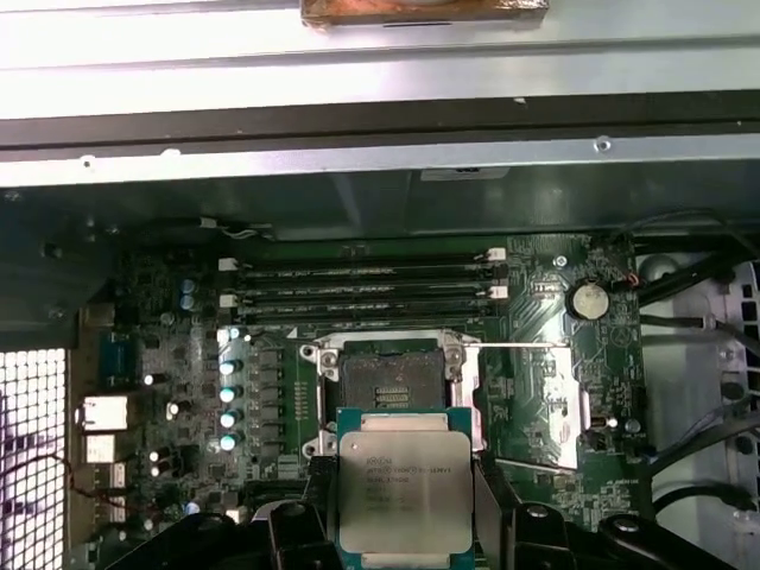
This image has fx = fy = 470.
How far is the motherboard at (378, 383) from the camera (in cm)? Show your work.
Physical size ≈ 30.4 cm
Opposite edges: (99, 388), (642, 380)
Apparent size = sqrt((642 - 99)^2 + (388 - 380)^2) = 543 px
Distance from the camera = focal length * physical size / apparent size = 470 * 30.4 / 543 = 26.3 cm
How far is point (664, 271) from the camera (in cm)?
28.4
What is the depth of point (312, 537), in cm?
9.8
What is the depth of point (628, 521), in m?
0.11
